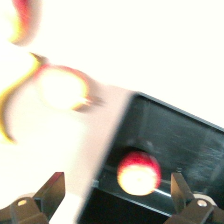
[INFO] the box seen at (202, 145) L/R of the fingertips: right
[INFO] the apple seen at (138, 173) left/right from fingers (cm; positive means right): 2.6
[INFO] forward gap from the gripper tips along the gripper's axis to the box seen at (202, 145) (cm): 19.5
